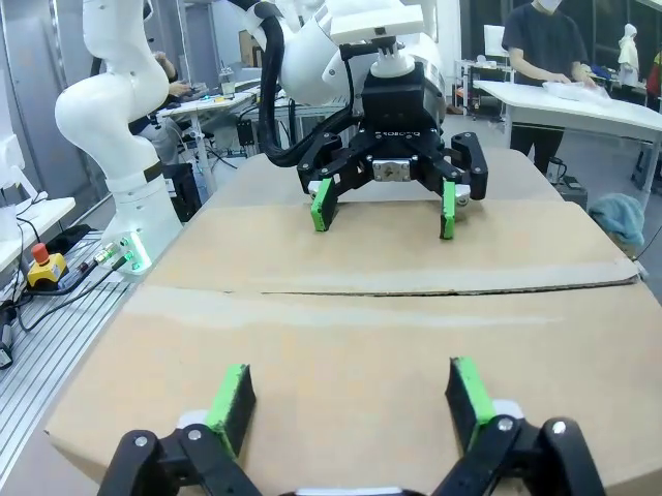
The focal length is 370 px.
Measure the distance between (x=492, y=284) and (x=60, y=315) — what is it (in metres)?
0.744

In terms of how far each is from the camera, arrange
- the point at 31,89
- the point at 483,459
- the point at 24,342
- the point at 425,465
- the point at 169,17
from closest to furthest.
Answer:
1. the point at 483,459
2. the point at 425,465
3. the point at 24,342
4. the point at 31,89
5. the point at 169,17

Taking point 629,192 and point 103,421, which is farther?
point 629,192

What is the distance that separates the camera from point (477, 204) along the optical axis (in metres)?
0.286

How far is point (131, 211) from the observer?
0.626m

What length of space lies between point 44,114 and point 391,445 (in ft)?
11.164

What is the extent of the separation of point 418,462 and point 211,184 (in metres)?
2.301

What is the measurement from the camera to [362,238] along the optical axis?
25.5 cm

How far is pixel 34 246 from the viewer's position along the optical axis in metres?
0.637

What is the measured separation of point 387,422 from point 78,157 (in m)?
3.652

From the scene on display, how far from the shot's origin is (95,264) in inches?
24.36

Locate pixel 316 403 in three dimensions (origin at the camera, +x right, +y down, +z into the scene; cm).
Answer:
(-0.6, 5.6, 13.8)

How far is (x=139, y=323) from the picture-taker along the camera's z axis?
0.182 meters

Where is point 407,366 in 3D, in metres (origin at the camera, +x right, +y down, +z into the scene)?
(0.031, 0.045, 0.150)

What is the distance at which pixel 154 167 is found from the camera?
0.620 meters

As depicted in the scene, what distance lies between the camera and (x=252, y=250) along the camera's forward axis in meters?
0.234

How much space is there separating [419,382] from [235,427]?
0.240 ft

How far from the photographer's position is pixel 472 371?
0.393 feet

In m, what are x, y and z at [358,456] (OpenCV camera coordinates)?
(0.009, 0.069, 0.117)

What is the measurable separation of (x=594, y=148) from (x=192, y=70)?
4.966 m

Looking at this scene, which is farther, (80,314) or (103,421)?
(80,314)

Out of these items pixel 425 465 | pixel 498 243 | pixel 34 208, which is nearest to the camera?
pixel 425 465

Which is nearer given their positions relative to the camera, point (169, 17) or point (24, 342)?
point (24, 342)
